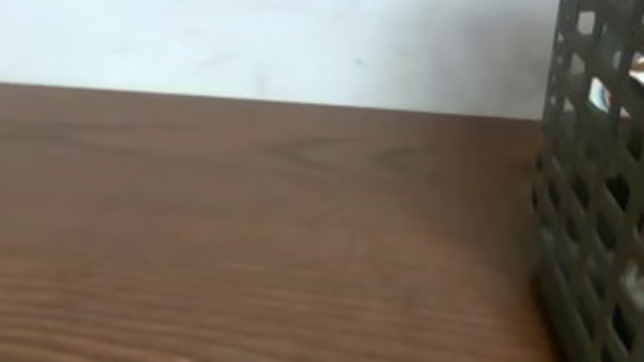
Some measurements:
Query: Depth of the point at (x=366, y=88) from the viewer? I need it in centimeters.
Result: 60.7
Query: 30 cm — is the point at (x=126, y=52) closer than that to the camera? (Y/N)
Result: N
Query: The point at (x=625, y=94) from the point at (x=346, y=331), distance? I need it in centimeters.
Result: 18.0
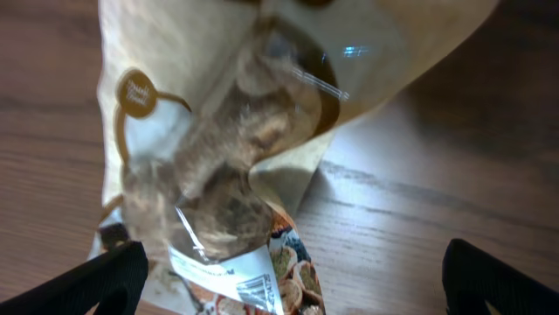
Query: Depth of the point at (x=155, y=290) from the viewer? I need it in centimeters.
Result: 15.5
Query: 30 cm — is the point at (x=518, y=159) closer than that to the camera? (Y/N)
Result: Y
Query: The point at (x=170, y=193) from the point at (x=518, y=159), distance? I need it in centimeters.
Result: 15.5
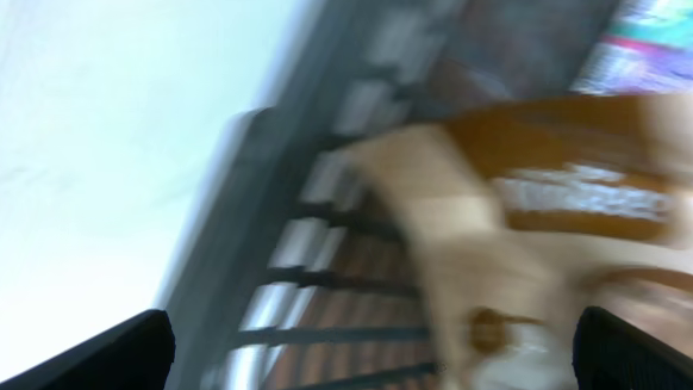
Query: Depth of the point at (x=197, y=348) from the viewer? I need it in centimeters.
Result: 17.4
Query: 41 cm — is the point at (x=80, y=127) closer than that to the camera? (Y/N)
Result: Y
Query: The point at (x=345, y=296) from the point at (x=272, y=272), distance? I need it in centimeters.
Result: 5.7
